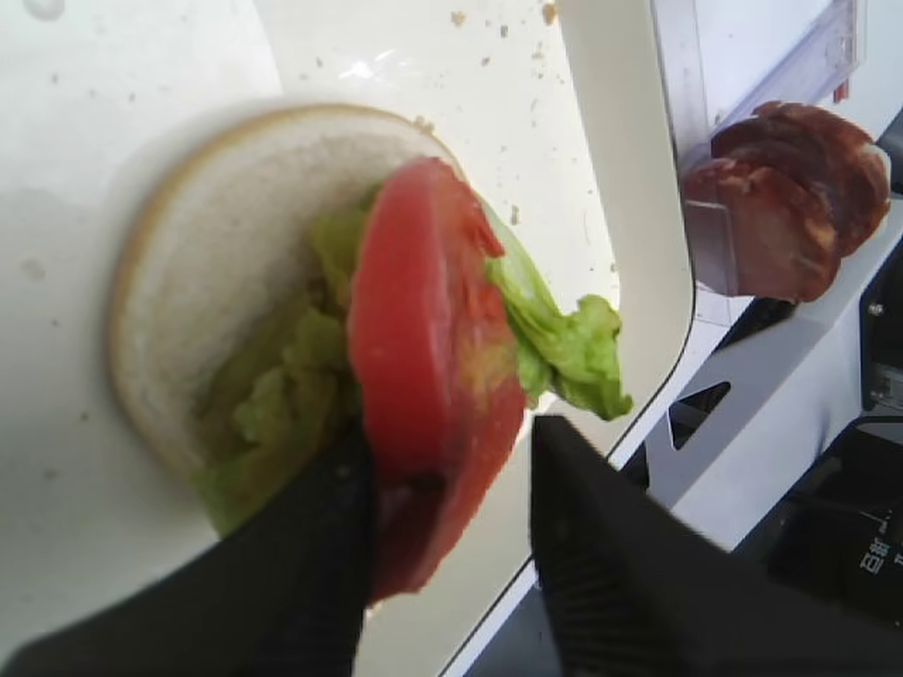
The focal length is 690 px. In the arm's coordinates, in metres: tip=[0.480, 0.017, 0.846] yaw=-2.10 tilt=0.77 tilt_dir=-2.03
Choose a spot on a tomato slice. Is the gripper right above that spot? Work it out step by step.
Tomato slice: pixel (431, 360)
Spot straight below the gripper: (284, 373)
Error right in the image: about -0.013 m, ignoring height (the point only appears right of the landing spot because of the viewpoint)
Error up in the image: about 0.027 m
Image right, in the arm's axes = (cos(yaw), sin(yaw)) = (cos(-2.10), sin(-2.10)) = (-0.505, -0.863)
Image up, in the arm's axes = (-sin(yaw), cos(yaw)) = (0.863, -0.505)
Move = error right * image right + error up * image up = -0.013 * (-0.505, -0.863) + 0.027 * (0.863, -0.505) = (0.030, -0.002) m
Goal = tip + move = (0.480, 0.017) + (0.030, -0.002) = (0.510, 0.015) m
Length of the move = sqrt(0.030^2 + (-0.002)^2) = 0.030 m
Lined up (within 0.02 m)? 0.030 >= 0.02, so no
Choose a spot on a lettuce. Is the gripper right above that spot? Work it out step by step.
Lettuce: pixel (565, 340)
Spot straight below the gripper: (284, 373)
Error right in the image: about 0.047 m
Error up in the image: about 0.007 m
Image right, in the arm's axes = (cos(yaw), sin(yaw)) = (cos(-2.10), sin(-2.10)) = (-0.505, -0.863)
Image up, in the arm's axes = (-sin(yaw), cos(yaw)) = (0.863, -0.505)
Move = error right * image right + error up * image up = 0.047 * (-0.505, -0.863) + 0.007 * (0.863, -0.505) = (-0.018, -0.044) m
Goal = tip + move = (0.480, 0.017) + (-0.018, -0.044) = (0.462, -0.027) m
Length of the move = sqrt((-0.018)^2 + (-0.044)^2) = 0.048 m
Lined up (within 0.02 m)? 0.048 >= 0.02, so no
